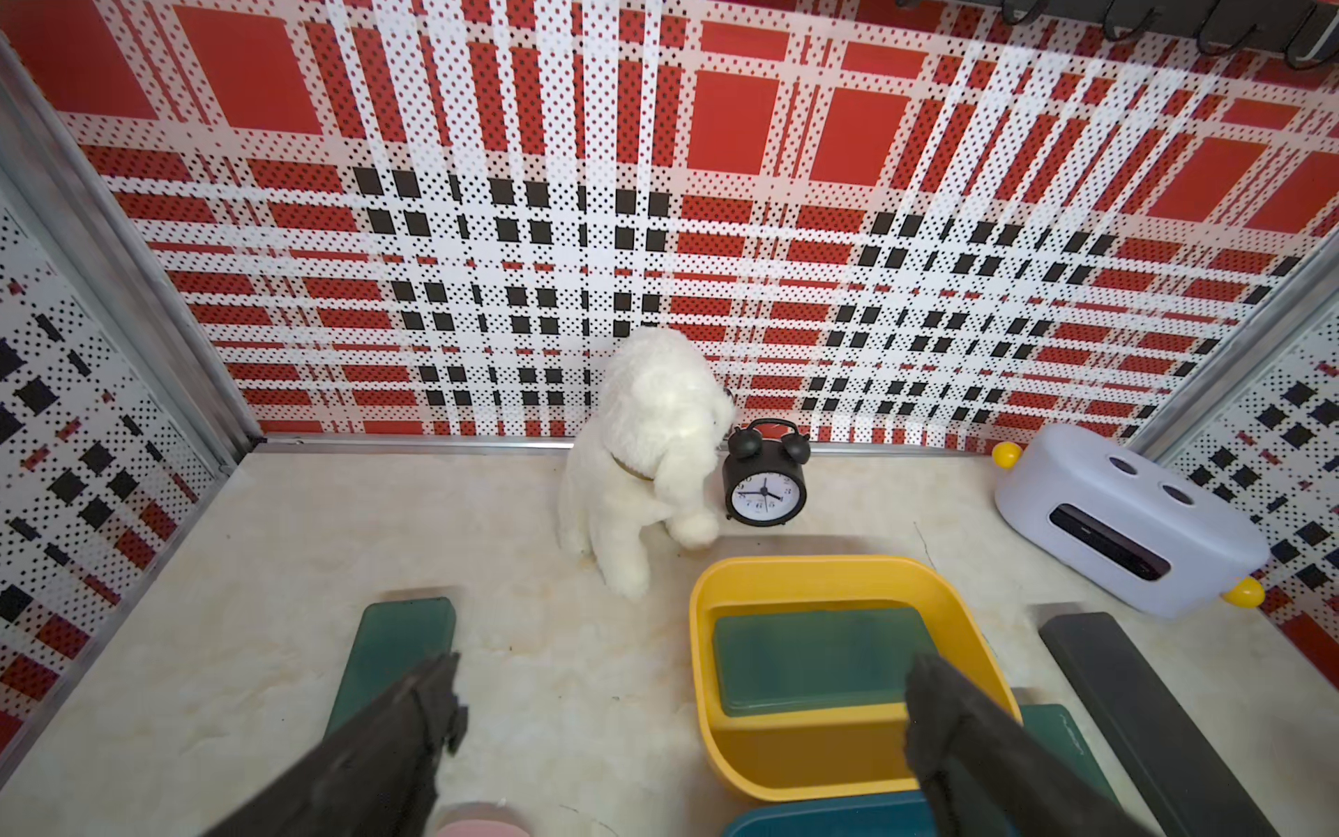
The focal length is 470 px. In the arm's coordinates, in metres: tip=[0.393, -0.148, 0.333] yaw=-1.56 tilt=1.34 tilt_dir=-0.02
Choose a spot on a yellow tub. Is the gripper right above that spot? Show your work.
Yellow tub: pixel (811, 754)
Spot straight below the gripper: below the image
Error right in the image ≈ 0.148 m
Error up in the image ≈ 0.080 m
Image right, in the arm's axes = (cos(yaw), sin(yaw)) = (cos(-1.56), sin(-1.56)) = (0.011, -1.000)
Image up, in the arm's axes = (-sin(yaw), cos(yaw)) = (1.000, 0.011)
Move = error right × image right + error up × image up = 0.148 × (0.011, -1.000) + 0.080 × (1.000, 0.011) = (0.082, -0.147) m
New position = tip + move = (0.393, -0.148) + (0.082, -0.147) = (0.475, -0.295) m
Distance to move = √(0.082² + (-0.147)²) = 0.168 m
Lined up (within 0.02 m)? 0.168 ≥ 0.02, so no
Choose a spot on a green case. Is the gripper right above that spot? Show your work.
Green case: pixel (811, 658)
Spot straight below the gripper: below the image
Error right in the image ≈ 0.154 m
Error up in the image ≈ 0.139 m
Image right, in the arm's axes = (cos(yaw), sin(yaw)) = (cos(-1.56), sin(-1.56)) = (0.011, -1.000)
Image up, in the arm's axes = (-sin(yaw), cos(yaw)) = (1.000, 0.011)
Move = error right × image right + error up × image up = 0.154 × (0.011, -1.000) + 0.139 × (1.000, 0.011) = (0.141, -0.152) m
New position = tip + move = (0.393, -0.148) + (0.141, -0.152) = (0.534, -0.300) m
Distance to move = √(0.141² + (-0.152)²) = 0.207 m
Lined up (within 0.02 m)? 0.207 ≥ 0.02, so no
